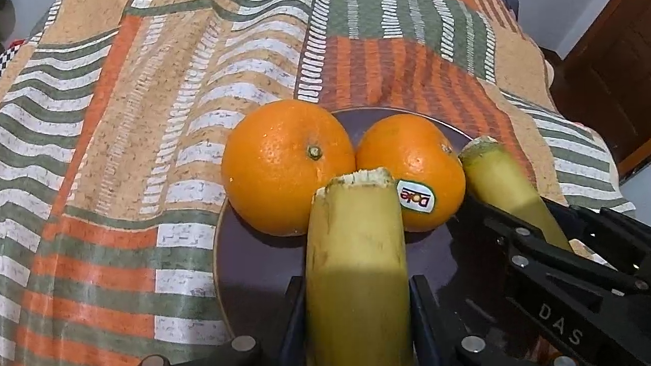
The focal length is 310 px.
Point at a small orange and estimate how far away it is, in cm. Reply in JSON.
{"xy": [287, 149], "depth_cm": 12.7}
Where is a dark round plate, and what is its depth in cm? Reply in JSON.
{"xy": [256, 266], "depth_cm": 15.1}
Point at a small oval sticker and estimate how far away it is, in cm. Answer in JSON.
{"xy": [416, 197], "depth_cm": 13.9}
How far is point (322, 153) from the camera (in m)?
0.135
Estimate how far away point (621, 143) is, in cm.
136.9
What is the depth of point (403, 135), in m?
0.143
